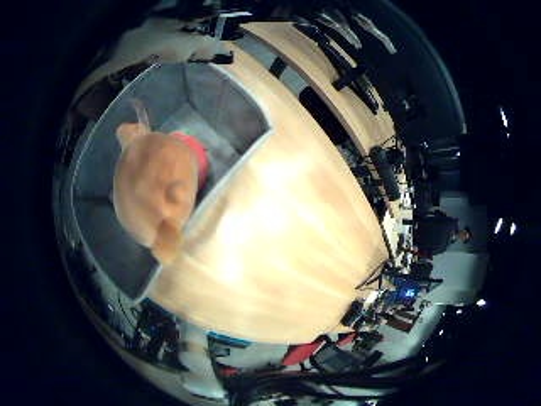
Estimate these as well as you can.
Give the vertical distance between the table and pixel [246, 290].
0.0 cm
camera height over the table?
30.0 cm
